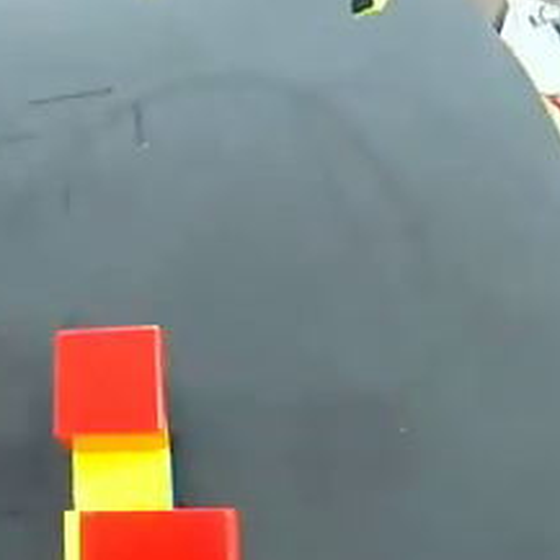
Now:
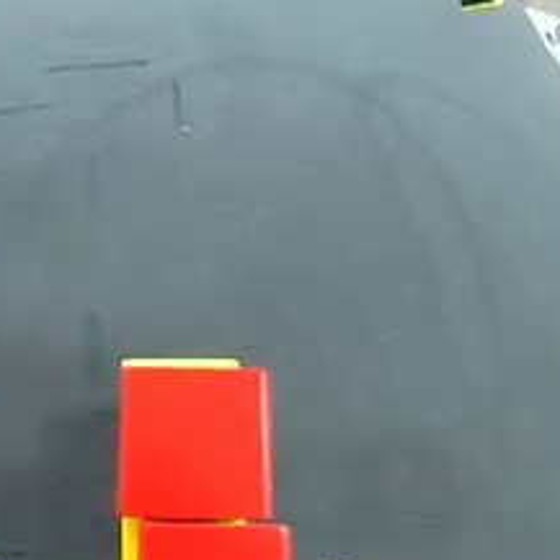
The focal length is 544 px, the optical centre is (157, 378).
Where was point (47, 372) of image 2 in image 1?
[36, 366]
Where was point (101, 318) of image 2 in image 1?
[81, 317]
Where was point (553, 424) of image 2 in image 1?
[503, 389]
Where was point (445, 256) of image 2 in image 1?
[389, 243]
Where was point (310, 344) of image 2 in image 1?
[263, 329]
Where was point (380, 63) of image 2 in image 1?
[329, 70]
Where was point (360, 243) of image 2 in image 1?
[307, 238]
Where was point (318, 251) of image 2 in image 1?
[269, 247]
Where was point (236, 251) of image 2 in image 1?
[194, 253]
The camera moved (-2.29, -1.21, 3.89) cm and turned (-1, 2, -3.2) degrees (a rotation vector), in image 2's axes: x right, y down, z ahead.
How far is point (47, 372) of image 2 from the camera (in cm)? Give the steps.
In image 1: (36, 366)
Lens distortion: small
Corrected for the turn = (36, 366) rotated by (1, -2, 3.2) degrees = (17, 349)
Parallax in x = 17 − 47 = -30 px
Pixels from centre = 17 − 157 = -140 px
Depth = (focal length × move right − pixels from centre × move ahead) / parallax = (544 × (-2.29) − (-140) × 3.89) / (-30) = (-1245.76 − (-544.6)) / (-30) = -701.16 / (-30) = 23.4 cm
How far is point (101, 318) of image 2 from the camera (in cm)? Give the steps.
In image 1: (81, 317)
Lens distortion: small
Corrected for the turn = (81, 317) rotated by (1, -2, 3.2) degrees = (65, 302)
Parallax in x = 65 − 101 = -36 px
Pixels from centre = 65 − 157 = -92 px
Depth = (focal length × move right − pixels from centre × move ahead) / parallax = (544 × (-2.29) − (-92) × 3.89) / (-36) = (-1245.76 − (-357.88)) / (-36) = -887.88 / (-36) = 24.7 cm
